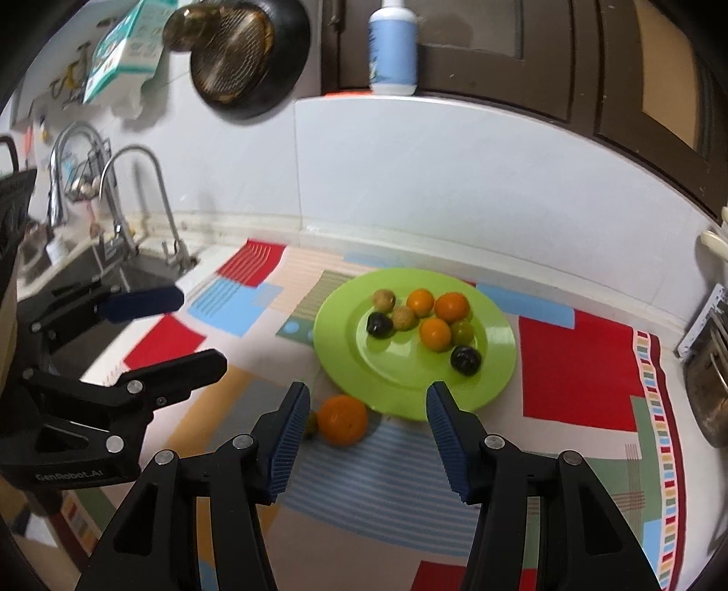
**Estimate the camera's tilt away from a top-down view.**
52 deg

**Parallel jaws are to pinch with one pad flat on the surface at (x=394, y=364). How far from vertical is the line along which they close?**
2 deg

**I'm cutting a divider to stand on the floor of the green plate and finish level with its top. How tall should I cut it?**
1.5 cm

